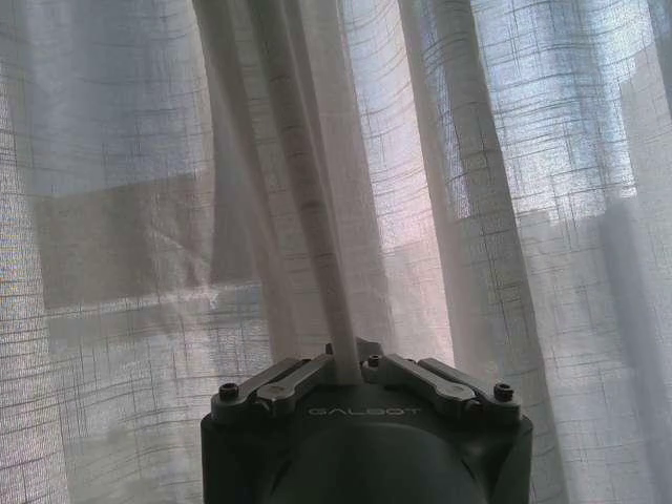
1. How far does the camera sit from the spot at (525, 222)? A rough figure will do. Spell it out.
three hundred twenty-four millimetres
